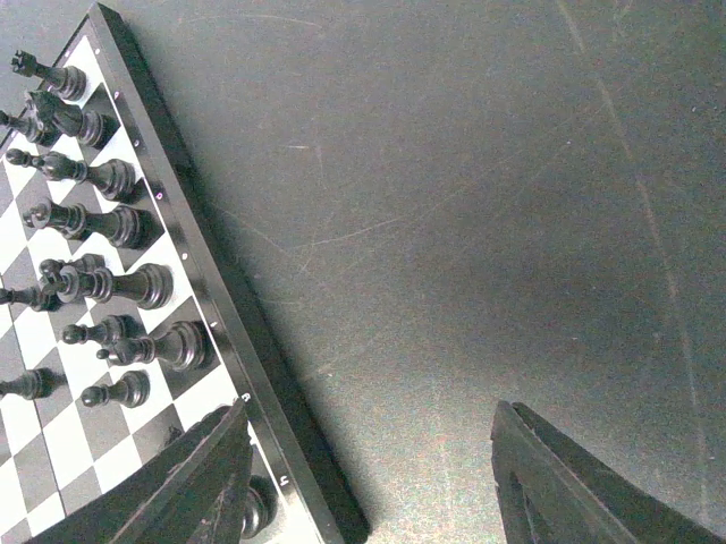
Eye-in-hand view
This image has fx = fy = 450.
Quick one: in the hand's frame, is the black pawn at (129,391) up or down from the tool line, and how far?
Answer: 5.2 cm down
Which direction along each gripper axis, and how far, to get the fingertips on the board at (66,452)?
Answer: 14.6 cm left, 9.9 cm down, 7.9 cm forward
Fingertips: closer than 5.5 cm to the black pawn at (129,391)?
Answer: No
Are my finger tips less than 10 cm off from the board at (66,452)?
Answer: No
